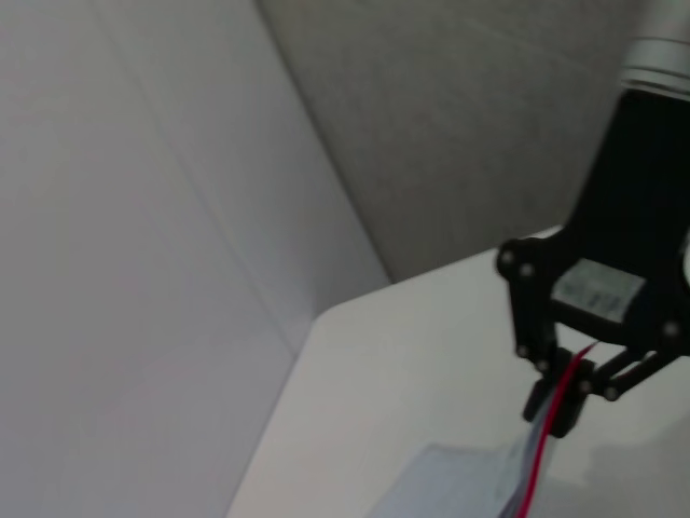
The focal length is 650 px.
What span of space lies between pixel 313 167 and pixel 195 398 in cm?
36.4

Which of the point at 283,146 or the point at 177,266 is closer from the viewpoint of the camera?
the point at 177,266

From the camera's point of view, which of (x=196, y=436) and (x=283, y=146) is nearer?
(x=196, y=436)

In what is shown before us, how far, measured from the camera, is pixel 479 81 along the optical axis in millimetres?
721

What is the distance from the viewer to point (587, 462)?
376mm

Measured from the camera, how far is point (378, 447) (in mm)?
474

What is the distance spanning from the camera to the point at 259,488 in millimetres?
505

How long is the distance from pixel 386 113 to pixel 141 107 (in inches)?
12.75

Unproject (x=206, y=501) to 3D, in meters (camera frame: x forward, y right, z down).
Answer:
(0.502, -0.099, 0.182)

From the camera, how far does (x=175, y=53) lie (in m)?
0.59

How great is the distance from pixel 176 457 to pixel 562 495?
269mm

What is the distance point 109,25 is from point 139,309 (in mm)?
228

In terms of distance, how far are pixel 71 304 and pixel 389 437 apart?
0.779ft

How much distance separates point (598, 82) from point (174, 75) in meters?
0.42

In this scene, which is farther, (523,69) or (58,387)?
(523,69)

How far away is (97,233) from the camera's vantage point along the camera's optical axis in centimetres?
46.5

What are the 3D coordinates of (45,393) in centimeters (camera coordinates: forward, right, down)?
(40.0, -17.6, 7.9)

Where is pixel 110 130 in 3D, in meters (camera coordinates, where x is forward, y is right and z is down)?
(0.500, -0.172, -0.100)

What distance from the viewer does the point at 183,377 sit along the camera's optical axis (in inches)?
20.14

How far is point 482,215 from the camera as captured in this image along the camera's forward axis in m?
0.82

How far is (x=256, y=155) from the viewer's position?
2.234ft
